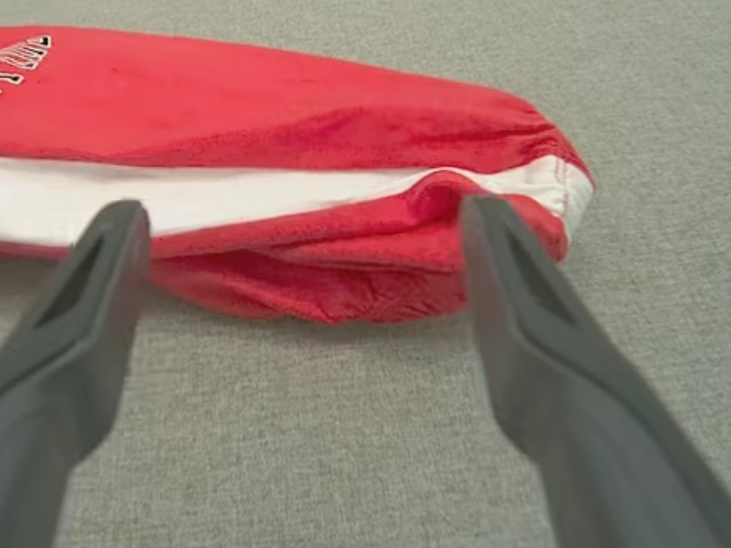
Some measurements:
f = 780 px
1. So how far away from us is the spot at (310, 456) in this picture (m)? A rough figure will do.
0.23 m
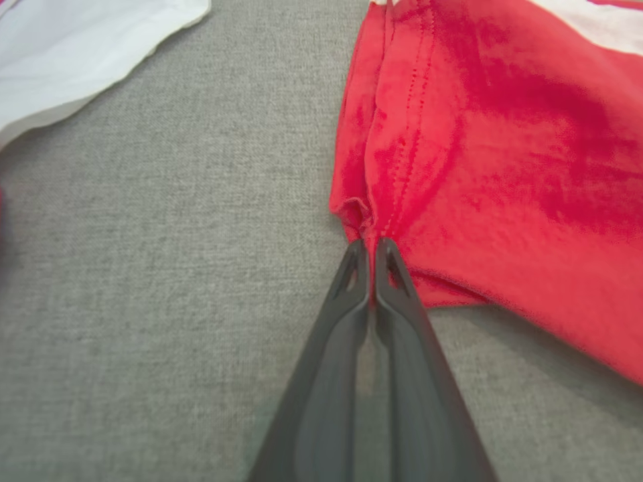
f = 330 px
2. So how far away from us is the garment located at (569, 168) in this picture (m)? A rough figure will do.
0.10 m
